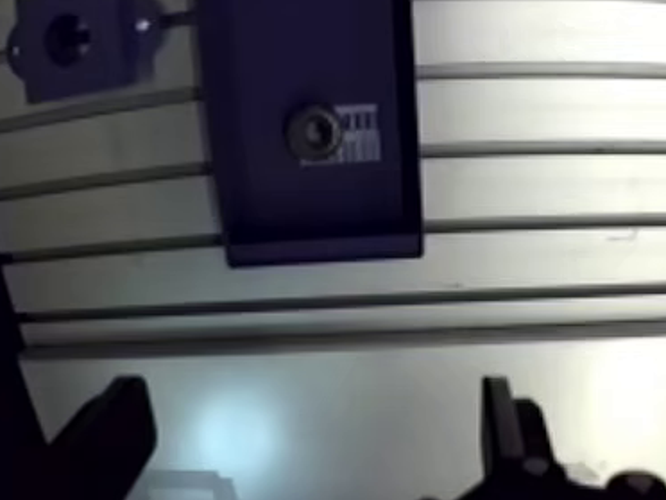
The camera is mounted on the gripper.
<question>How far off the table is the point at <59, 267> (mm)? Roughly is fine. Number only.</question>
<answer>0</answer>
